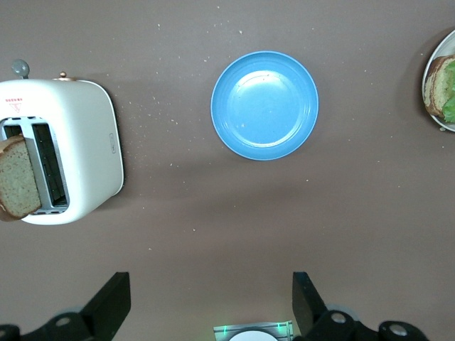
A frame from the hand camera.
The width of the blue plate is 7.9 in.
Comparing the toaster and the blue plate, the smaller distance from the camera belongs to the toaster.
